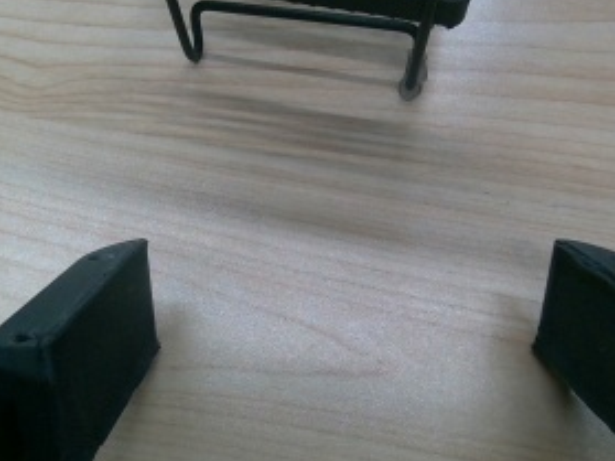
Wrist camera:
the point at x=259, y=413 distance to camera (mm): 94
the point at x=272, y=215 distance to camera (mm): 116
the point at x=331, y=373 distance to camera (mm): 98
